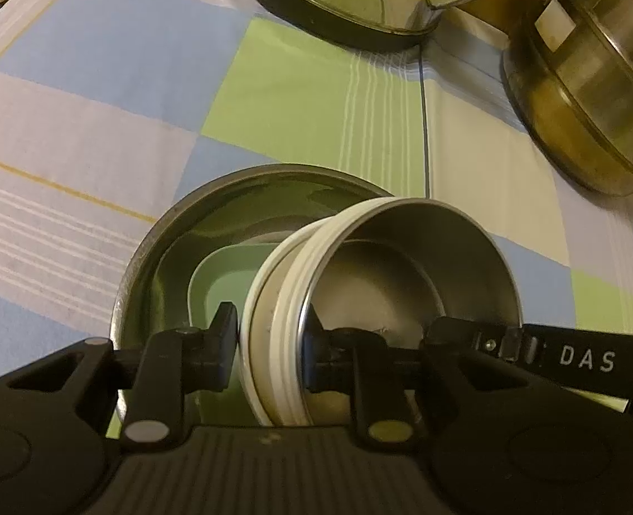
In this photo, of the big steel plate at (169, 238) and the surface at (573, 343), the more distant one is the big steel plate at (169, 238).
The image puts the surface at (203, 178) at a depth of 25.1 centimetres.
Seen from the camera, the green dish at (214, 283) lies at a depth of 21.8 centimetres.
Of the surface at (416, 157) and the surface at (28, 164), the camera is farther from the surface at (416, 157).
